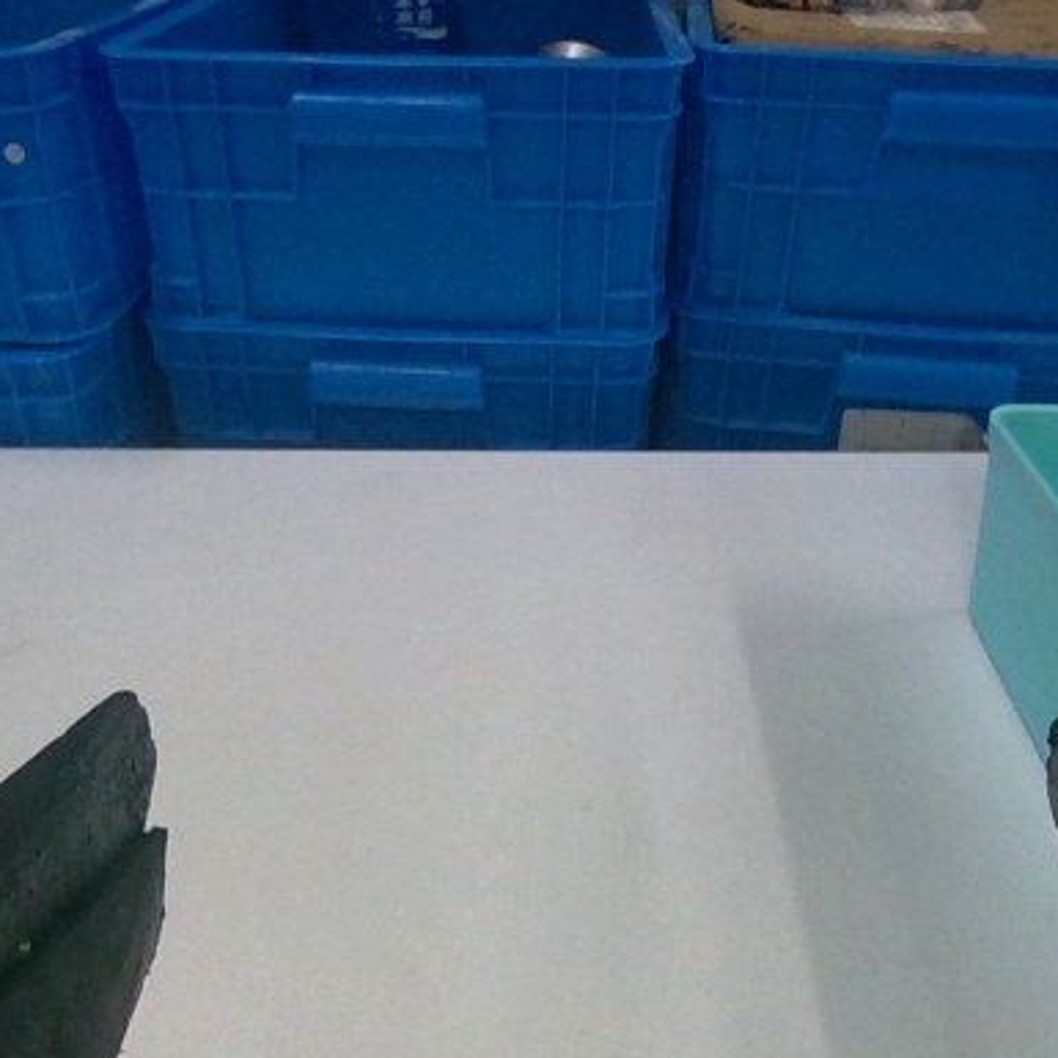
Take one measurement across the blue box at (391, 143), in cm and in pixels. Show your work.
Physical size ≈ 29.3 cm
Edges: (135, 141), (673, 146)
Apparent size = √((673 − 135)² + (146 − 141)²) = 538 px
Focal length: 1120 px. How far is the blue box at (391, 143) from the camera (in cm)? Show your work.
Distance = focal length × physical size ÷ apparent size = 1120 × 29.3 ÷ 538 = 61.0 cm
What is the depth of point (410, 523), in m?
0.573
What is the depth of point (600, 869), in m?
0.387
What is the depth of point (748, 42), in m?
0.628
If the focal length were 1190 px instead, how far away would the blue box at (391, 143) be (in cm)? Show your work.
Distance = focal length × physical size ÷ apparent size = 1190 × 29.3 ÷ 538 = 64.8 cm
